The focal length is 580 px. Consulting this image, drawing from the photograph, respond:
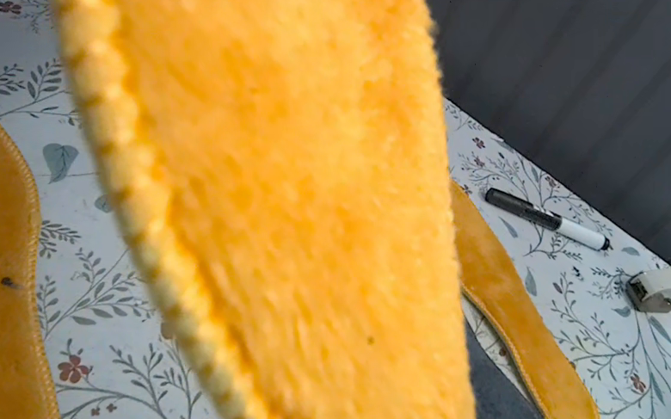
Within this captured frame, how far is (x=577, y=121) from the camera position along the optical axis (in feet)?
2.08

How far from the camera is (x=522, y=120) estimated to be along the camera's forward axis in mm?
660

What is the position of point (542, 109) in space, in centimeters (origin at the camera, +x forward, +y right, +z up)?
(64.4, 24.2, 10.9)

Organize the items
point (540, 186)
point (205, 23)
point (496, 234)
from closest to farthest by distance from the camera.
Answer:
point (205, 23)
point (496, 234)
point (540, 186)

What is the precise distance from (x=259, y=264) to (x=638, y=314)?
55.2 centimetres

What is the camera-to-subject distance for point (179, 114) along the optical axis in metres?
0.07

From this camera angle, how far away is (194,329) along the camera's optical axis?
0.07m

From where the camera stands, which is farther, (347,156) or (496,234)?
(496,234)

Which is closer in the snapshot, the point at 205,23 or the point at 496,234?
the point at 205,23

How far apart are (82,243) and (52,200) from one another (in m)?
0.03

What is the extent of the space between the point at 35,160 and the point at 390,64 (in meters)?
0.32

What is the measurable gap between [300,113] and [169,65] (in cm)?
2.1

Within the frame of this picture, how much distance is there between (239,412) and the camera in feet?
0.24

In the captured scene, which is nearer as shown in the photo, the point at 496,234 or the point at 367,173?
the point at 367,173

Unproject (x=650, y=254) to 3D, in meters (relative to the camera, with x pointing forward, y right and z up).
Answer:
(0.621, 0.359, -0.047)

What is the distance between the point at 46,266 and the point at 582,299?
421 mm

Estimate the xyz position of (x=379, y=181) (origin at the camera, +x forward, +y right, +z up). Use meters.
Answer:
(0.096, 0.008, 0.004)

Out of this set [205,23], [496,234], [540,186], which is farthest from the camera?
[540,186]

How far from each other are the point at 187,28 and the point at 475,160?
0.54m

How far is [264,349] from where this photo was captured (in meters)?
0.08

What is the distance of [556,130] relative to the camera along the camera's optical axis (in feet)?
2.13

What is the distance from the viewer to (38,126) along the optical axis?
385 millimetres

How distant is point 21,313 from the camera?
0.29m
